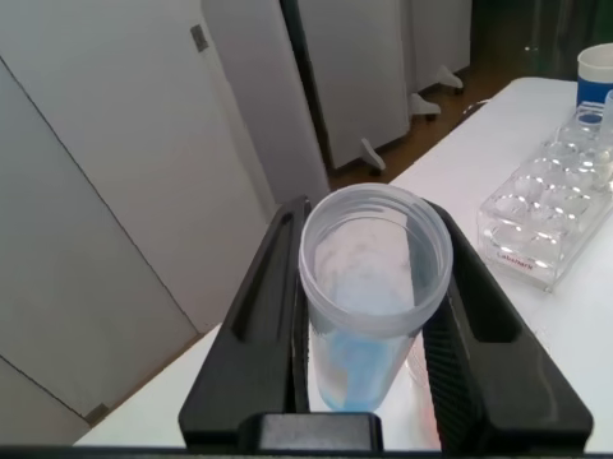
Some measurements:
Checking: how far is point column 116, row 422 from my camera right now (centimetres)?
40.0 cm

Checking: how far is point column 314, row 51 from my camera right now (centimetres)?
148.7 cm

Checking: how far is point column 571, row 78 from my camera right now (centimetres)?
160.2 cm

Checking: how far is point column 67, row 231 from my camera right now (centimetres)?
100.8 cm

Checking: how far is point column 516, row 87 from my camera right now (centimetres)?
69.1 cm

